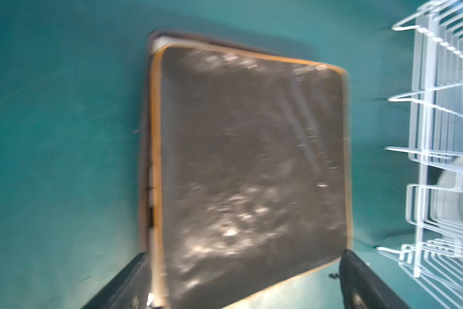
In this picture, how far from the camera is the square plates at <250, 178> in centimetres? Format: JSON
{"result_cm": 20.4}
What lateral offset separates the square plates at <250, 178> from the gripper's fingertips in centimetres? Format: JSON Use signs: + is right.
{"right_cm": 0.9}
